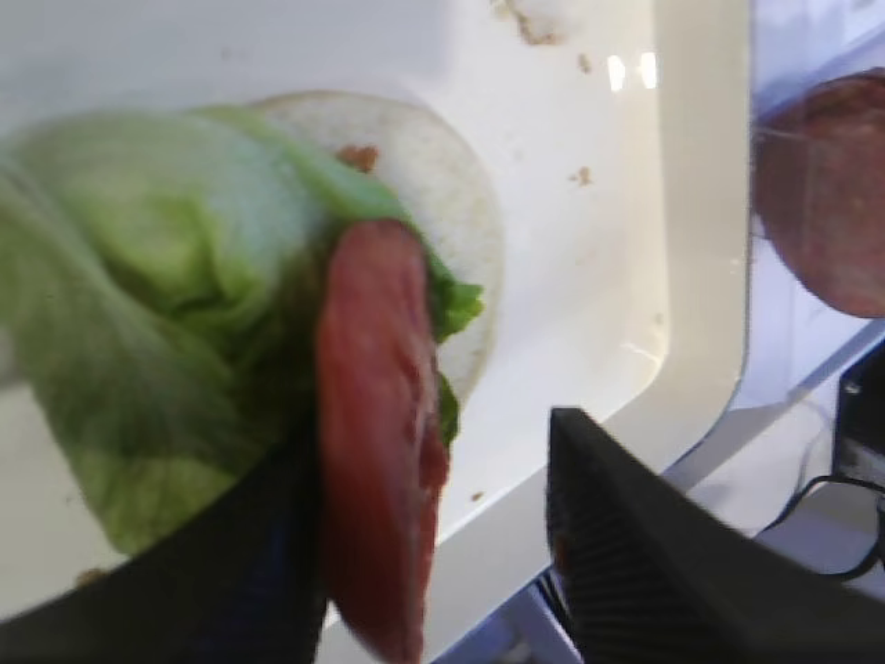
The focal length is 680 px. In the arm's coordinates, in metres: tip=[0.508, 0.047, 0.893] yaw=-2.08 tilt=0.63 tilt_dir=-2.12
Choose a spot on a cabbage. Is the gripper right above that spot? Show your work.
Cabbage: at (168, 238)
Where the gripper would land: (314, 350)
Error right in the picture ~ -0.035 m
Error up in the picture ~ 0.041 m
Picture right, in the arm's axes = (cos(yaw), sin(yaw)) = (cos(-2.08), sin(-2.08)) = (-0.487, -0.873)
Picture up, in the arm's axes = (-sin(yaw), cos(yaw)) = (0.873, -0.487)
Move = error right * picture right + error up * picture up = -0.035 * (-0.487, -0.873) + 0.041 * (0.873, -0.487) = (0.053, 0.011) m
Goal = tip + move = (0.508, 0.047) + (0.053, 0.011) = (0.561, 0.058) m
Length of the move = sqrt(0.053**2 + 0.011**2) = 0.054 m
Lined up (within 0.02 m)? 0.054 >= 0.02, so no
